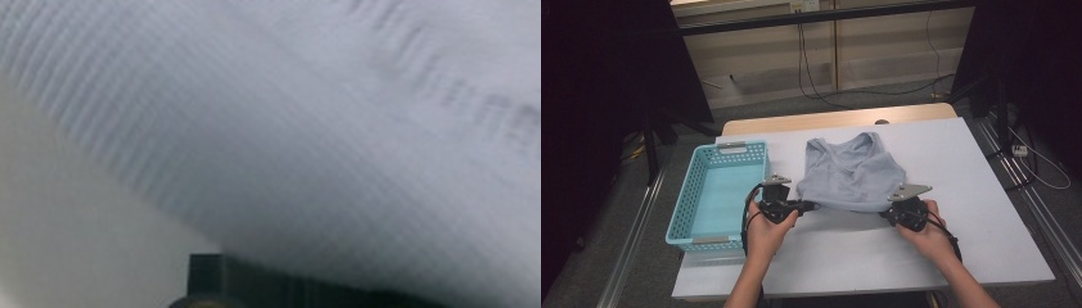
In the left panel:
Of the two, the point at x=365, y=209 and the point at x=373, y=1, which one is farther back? point at x=373, y=1
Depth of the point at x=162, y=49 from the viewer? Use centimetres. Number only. 9
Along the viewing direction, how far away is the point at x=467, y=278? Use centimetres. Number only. 8
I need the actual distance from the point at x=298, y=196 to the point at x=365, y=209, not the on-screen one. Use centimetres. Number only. 1
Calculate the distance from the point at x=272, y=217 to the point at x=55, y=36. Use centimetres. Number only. 5
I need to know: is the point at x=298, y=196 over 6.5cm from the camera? Yes.
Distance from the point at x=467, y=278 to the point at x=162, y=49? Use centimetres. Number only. 6
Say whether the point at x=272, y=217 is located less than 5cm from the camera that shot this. No.
